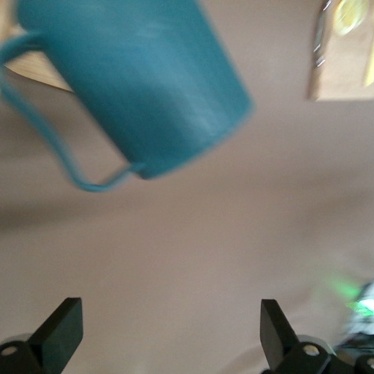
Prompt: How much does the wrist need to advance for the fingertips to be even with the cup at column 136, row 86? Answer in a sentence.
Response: The approach-axis offset between the TCP and the cup at column 136, row 86 is 1.2 cm.

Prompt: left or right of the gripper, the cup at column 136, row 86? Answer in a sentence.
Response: Horizontally, the cup at column 136, row 86 is offset from the gripper to the left.

